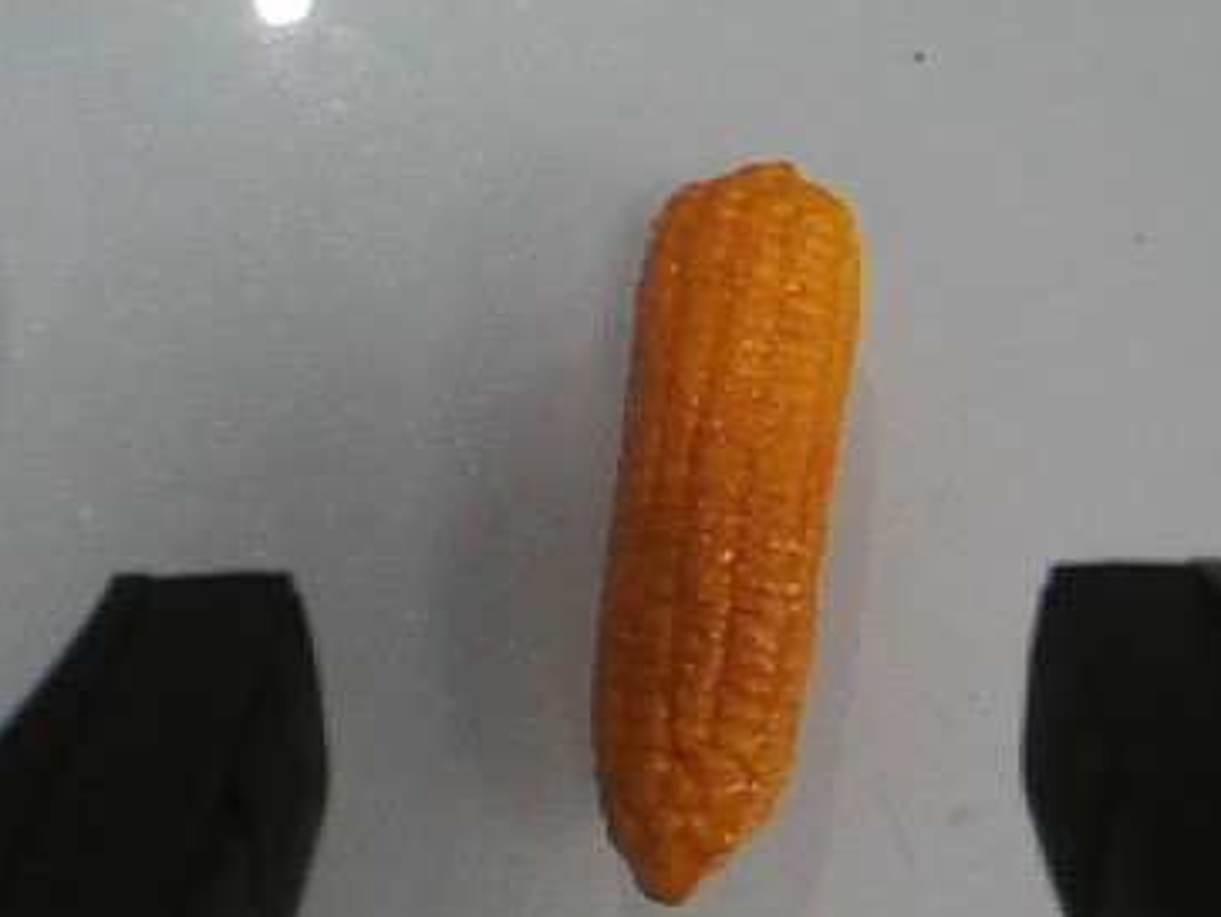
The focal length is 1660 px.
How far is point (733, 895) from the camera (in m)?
0.311
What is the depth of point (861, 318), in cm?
35.8
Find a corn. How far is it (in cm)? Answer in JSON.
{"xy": [753, 268], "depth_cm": 31.2}
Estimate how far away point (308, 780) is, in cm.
10.9
